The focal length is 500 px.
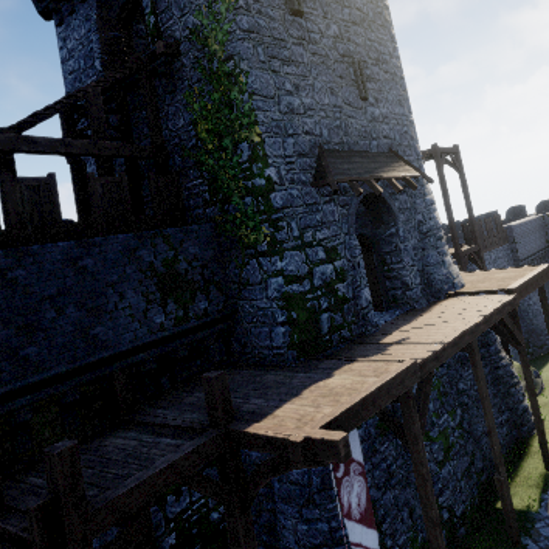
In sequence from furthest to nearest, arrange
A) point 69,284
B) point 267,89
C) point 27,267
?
point 267,89, point 69,284, point 27,267

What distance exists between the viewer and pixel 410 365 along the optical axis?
1107 centimetres

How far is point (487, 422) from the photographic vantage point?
562 inches

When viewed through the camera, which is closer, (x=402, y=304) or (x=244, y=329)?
(x=244, y=329)

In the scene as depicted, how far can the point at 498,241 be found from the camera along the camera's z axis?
34930 millimetres

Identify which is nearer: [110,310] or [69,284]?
[69,284]

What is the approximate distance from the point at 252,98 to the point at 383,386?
7.67 meters

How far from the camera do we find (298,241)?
44.2 ft

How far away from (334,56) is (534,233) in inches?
1208

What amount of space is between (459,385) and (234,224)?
1005 cm

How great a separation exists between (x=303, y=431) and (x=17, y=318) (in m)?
5.73

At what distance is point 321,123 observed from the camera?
48.6ft

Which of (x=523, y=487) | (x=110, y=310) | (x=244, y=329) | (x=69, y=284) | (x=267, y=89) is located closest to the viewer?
(x=69, y=284)

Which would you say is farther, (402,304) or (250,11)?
(402,304)

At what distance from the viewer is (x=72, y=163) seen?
1402 cm

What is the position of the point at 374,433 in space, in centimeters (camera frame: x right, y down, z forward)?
(263, 404, 1397)

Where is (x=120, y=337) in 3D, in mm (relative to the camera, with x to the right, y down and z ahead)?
(-3460, 1311, 11438)

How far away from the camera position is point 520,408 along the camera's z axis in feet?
64.7

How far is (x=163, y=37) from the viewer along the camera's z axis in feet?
47.1

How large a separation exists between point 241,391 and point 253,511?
371 centimetres

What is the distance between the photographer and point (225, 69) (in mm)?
12799

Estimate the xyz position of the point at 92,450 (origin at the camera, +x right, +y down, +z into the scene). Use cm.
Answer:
(-343, 320, 996)

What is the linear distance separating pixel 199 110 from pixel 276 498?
10237 millimetres
